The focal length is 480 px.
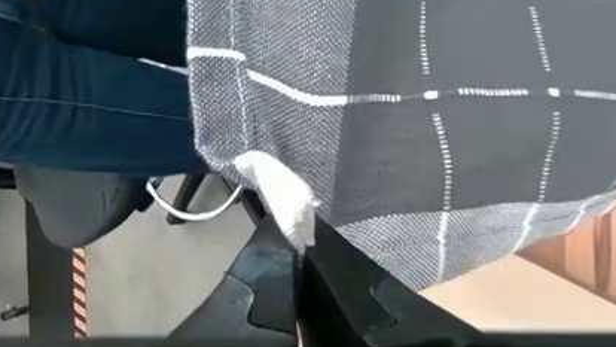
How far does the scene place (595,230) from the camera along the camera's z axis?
357 millimetres

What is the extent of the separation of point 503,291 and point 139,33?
24.24 inches

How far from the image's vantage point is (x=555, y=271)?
1.227 ft

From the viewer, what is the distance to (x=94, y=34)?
675 millimetres

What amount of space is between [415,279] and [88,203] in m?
0.857

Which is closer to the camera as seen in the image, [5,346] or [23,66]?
[5,346]

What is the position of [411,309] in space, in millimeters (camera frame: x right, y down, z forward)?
(13, 18, 67)

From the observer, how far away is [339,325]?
0.231ft

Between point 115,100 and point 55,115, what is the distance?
0.286 feet

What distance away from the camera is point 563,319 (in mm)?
361

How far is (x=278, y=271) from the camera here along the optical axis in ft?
0.247

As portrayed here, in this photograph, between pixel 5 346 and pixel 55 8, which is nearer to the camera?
pixel 5 346

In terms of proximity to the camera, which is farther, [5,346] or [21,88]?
[21,88]

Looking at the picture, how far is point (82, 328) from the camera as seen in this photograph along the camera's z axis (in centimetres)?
178.2

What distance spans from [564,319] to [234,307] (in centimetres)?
35.9

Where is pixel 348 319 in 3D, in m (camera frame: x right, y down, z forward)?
(0.005, 0.019, 0.066)

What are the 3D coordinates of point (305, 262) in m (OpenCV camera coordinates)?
(-0.001, 0.015, 0.085)

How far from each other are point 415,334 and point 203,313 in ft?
0.087

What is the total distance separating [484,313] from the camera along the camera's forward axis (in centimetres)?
38.3

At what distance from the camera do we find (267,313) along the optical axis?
63mm

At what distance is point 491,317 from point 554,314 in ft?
0.132
